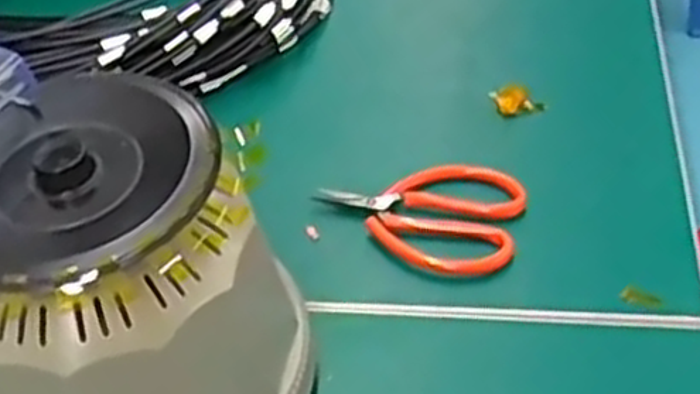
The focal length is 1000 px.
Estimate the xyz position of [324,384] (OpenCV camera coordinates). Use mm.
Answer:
(-12, 90, 479)

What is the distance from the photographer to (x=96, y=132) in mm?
404

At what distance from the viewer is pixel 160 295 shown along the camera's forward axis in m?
0.375

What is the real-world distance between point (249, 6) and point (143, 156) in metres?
0.267

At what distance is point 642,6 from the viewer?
2.266ft

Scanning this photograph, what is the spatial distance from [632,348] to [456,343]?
89mm

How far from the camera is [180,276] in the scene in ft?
1.244

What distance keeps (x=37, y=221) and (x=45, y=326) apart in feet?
0.143

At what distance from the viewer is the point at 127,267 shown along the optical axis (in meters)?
0.370

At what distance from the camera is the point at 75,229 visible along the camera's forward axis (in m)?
0.379

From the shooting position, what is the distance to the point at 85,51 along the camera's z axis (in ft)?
1.999

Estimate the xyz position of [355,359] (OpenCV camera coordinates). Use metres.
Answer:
(0.003, 0.078, 0.484)

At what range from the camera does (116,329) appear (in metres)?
0.369

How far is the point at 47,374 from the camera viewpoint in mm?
369

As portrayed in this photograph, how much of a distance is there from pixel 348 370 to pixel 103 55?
0.256 meters

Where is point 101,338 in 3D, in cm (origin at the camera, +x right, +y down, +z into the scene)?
(-9.1, 5.2, 36.9)
